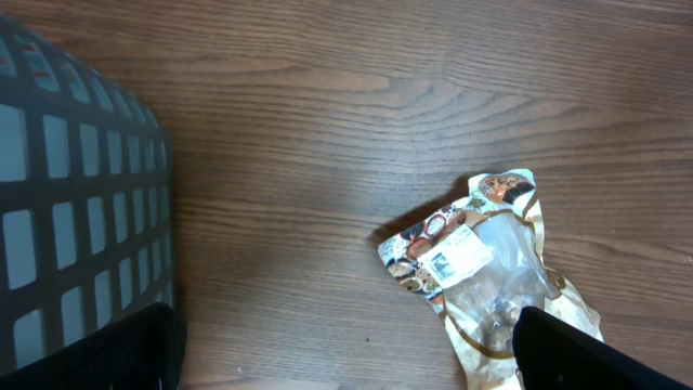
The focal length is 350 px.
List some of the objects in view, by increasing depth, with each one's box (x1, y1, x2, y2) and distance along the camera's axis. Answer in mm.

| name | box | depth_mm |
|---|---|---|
| gray plastic basket | [0, 15, 174, 375] | 158 |
| food packaging bag | [378, 169, 603, 390] | 290 |

